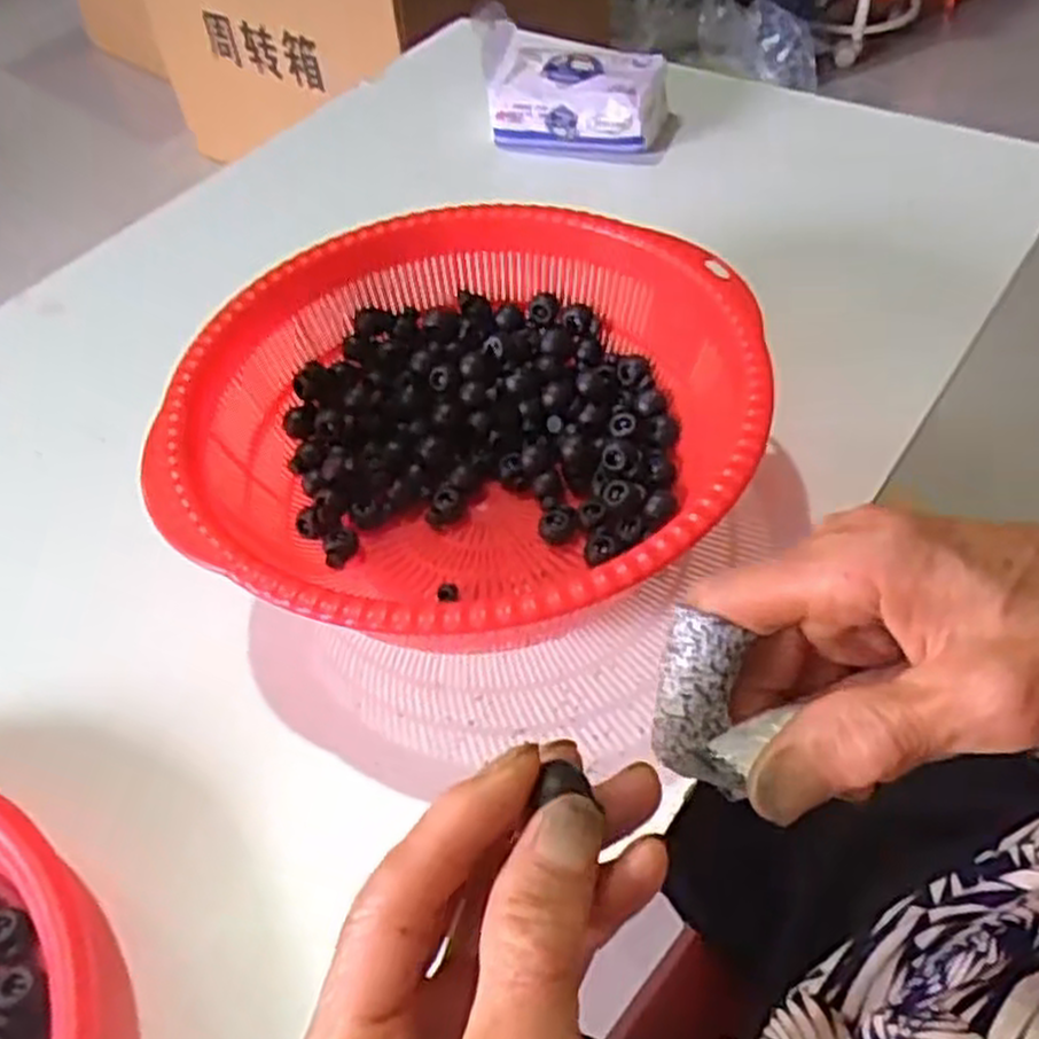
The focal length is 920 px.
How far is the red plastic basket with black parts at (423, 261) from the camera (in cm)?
39.5
